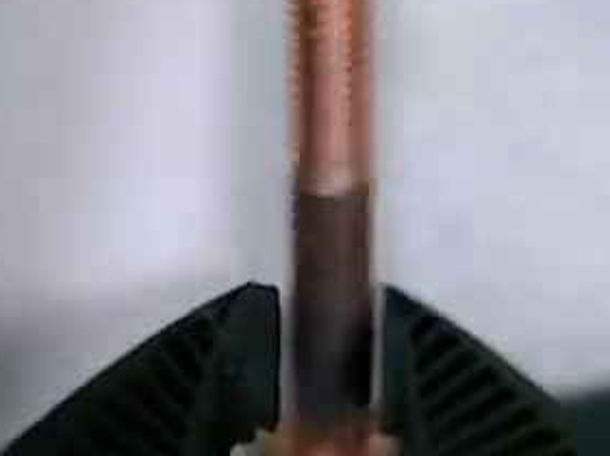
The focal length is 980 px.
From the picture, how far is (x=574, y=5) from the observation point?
119 millimetres

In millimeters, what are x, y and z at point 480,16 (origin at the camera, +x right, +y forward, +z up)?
(22, 120, 26)

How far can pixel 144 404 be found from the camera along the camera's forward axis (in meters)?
0.110

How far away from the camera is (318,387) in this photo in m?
0.122

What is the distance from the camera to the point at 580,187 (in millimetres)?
131

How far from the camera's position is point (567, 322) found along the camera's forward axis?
141 mm

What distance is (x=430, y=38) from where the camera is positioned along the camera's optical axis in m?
0.122

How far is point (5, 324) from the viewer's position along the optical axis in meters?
0.144

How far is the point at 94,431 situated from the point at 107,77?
4.6cm

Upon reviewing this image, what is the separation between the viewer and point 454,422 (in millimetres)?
106

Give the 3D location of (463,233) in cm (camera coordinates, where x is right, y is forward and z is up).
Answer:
(2.2, 13.5, -0.1)

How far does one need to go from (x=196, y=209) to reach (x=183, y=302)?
0.015 m

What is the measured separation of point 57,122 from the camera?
0.423 feet

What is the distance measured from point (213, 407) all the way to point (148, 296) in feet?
0.114

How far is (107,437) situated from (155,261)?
0.038m

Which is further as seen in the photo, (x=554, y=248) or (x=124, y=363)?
(x=554, y=248)

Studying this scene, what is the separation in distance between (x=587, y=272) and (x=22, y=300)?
0.080m

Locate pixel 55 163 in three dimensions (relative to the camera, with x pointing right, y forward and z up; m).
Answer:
(-0.033, 0.132, 0.009)

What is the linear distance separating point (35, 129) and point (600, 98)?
0.242 feet
